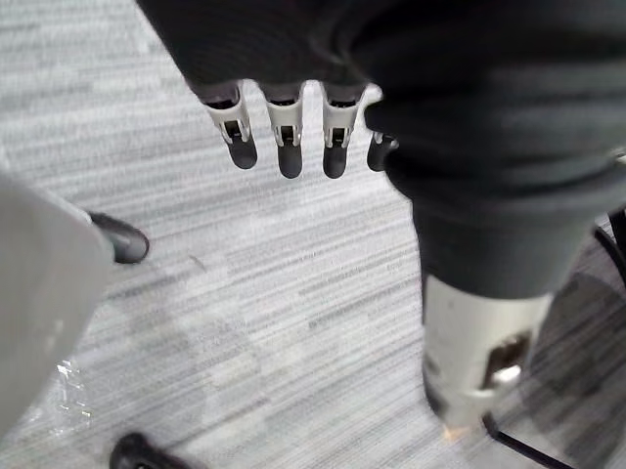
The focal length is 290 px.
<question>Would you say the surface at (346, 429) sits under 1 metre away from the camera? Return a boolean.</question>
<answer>True</answer>
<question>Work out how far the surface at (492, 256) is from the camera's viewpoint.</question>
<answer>I'd estimate 6.4 centimetres.</answer>
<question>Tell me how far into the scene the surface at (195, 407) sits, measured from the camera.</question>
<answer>It's 49.1 centimetres away.</answer>
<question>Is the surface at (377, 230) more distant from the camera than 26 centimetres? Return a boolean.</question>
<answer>True</answer>
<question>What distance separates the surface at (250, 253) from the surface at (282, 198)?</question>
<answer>My estimate is 11.8 centimetres.</answer>
